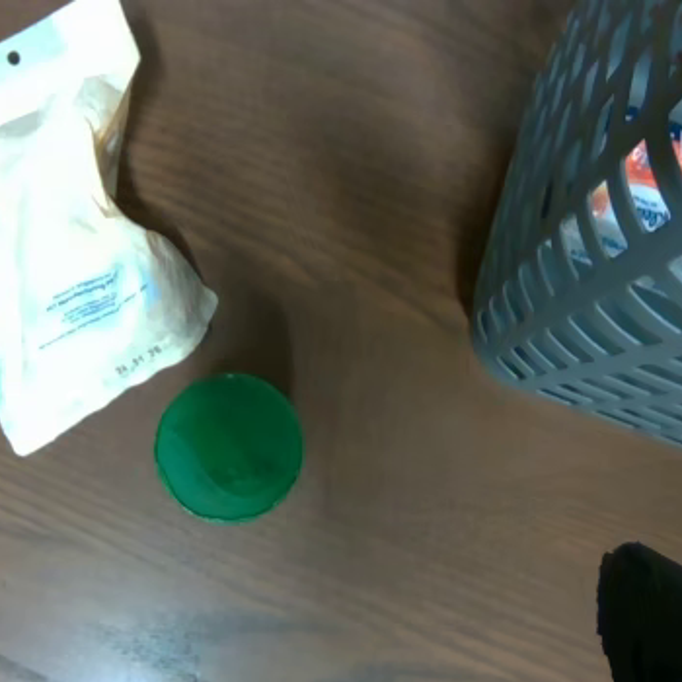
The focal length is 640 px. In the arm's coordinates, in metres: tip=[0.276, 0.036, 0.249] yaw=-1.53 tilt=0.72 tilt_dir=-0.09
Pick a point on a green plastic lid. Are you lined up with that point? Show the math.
Green plastic lid: at (228, 431)
Where the gripper would land, going straight down: (233, 532)
Gap right in the picture ≈ -0.005 m
Gap up in the picture ≈ 0.044 m
Picture right, in the arm's axes = (cos(yaw), sin(yaw)) = (cos(-1.53), sin(-1.53)) = (0.041, -0.999)
Picture up, in the arm's axes = (-sin(yaw), cos(yaw)) = (0.999, 0.041)
Move = gap right * picture right + gap up * picture up = -0.005 * (0.041, -0.999) + 0.044 * (0.999, 0.041) = (0.044, 0.007) m
Goal = tip + move = (0.276, 0.036) + (0.044, 0.007) = (0.320, 0.043) m
Distance to move = sqrt(0.044^2 + 0.007^2) = 0.045 m
Lined up (within 0.02 m)? 0.045 >= 0.02, so no
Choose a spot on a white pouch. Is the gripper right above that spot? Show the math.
White pouch: at (88, 301)
Where the gripper would land, going straight down: (233, 532)
Gap right in the picture ≈ -0.079 m
Gap up in the picture ≈ 0.116 m
Picture right, in the arm's axes = (cos(yaw), sin(yaw)) = (cos(-1.53), sin(-1.53)) = (0.041, -0.999)
Picture up, in the arm's axes = (-sin(yaw), cos(yaw)) = (0.999, 0.041)
Move = gap right * picture right + gap up * picture up = -0.079 * (0.041, -0.999) + 0.116 * (0.999, 0.041) = (0.113, 0.084) m
Goal = tip + move = (0.276, 0.036) + (0.113, 0.084) = (0.389, 0.120) m
Distance to move = sqrt(0.113^2 + 0.084^2) = 0.141 m
Lined up (within 0.02 m)? 0.141 >= 0.02, so no
